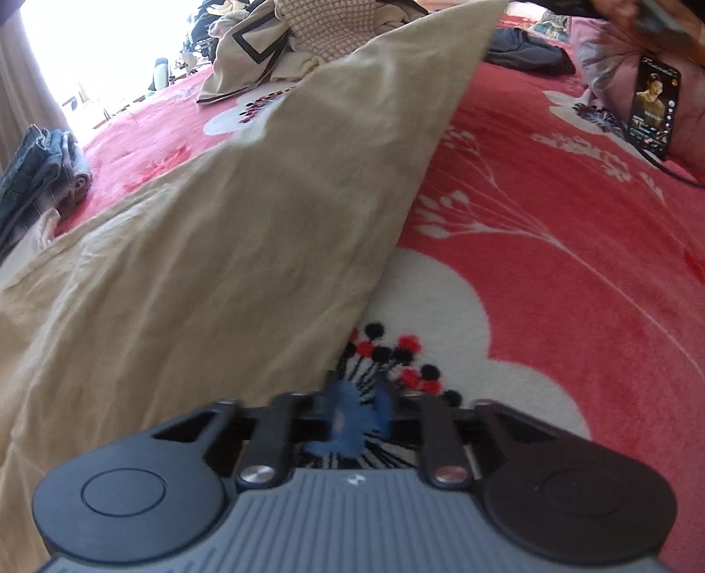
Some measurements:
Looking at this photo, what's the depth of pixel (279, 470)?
0.063 m
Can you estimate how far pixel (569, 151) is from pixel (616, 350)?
0.239 m
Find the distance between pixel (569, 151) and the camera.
0.276 m
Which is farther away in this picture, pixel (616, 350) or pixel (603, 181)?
pixel (603, 181)
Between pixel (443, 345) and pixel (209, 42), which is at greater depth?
pixel (209, 42)
